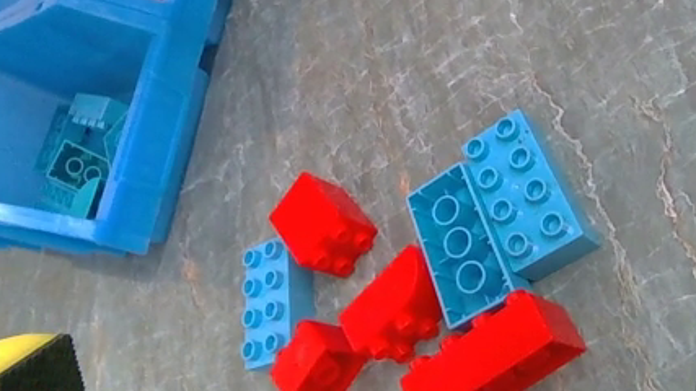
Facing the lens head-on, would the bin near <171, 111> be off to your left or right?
Right.
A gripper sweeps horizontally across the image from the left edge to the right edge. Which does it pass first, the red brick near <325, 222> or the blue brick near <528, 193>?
The red brick.
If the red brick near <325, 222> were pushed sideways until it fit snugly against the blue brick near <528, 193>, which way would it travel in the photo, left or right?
Right.
